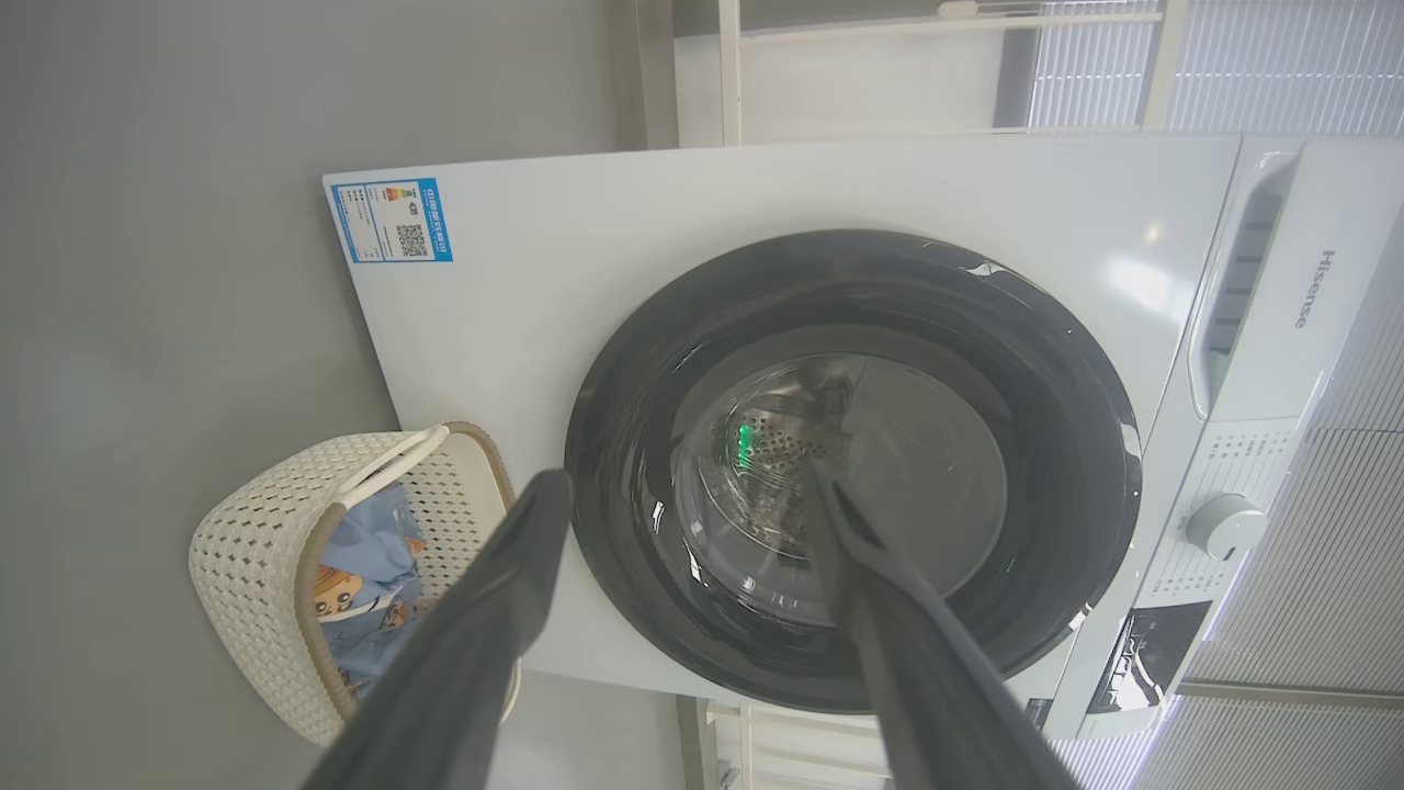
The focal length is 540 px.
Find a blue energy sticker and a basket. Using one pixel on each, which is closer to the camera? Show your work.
Blue energy sticker: at (387, 210), depth ≈ 44.6 cm
Basket: at (260, 535), depth ≈ 34.8 cm
Comparison: 34.8 < 44.6
Closer: basket
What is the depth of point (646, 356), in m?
0.428
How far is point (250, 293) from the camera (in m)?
0.417
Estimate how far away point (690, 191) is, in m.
0.396
